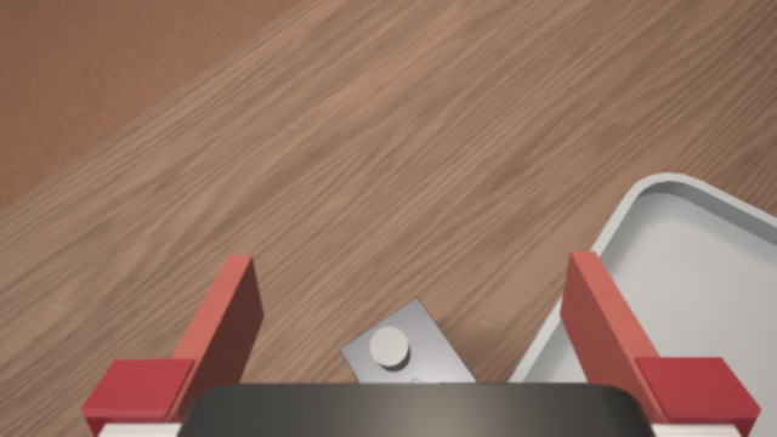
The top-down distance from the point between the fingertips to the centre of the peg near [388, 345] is 0.8 in.
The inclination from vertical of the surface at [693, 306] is 90°.
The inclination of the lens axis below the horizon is 65°.
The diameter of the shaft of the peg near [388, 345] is 0.8 in.
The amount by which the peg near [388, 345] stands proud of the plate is 1.1 in.
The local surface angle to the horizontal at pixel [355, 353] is 0°.
